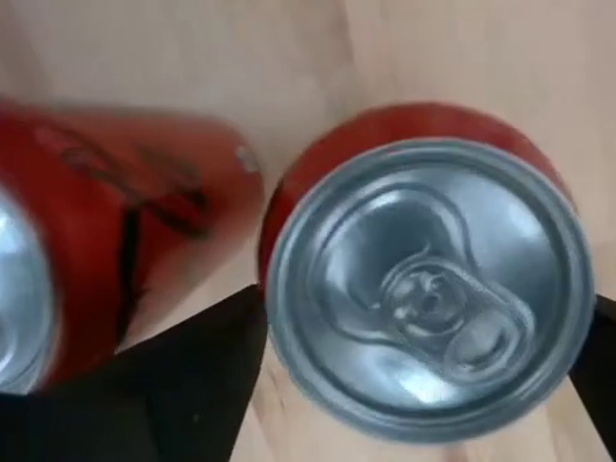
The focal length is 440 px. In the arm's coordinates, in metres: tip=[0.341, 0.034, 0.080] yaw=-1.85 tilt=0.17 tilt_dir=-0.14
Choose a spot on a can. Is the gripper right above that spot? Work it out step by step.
Can: at (425, 275)
Spot straight below the gripper: (415, 298)
Gap right in the image ≈ -0.001 m
Gap up in the image ≈ 0.014 m
Image right, in the arm's axes = (cos(yaw), sin(yaw)) = (cos(-1.85), sin(-1.85)) = (-0.276, -0.961)
Image up, in the arm's axes = (-sin(yaw), cos(yaw)) = (0.961, -0.276)
Move = gap right · image right + gap up · image up = -0.001 · (-0.276, -0.961) + 0.014 · (0.961, -0.276) = (0.014, -0.003) m
Goal = tip + move = (0.341, 0.034) + (0.014, -0.003) = (0.355, 0.031) m
Distance to move = √(0.014² + (-0.003)²) = 0.014 m
Lined up (within 0.02 m)? 0.014 < 0.02, so yes
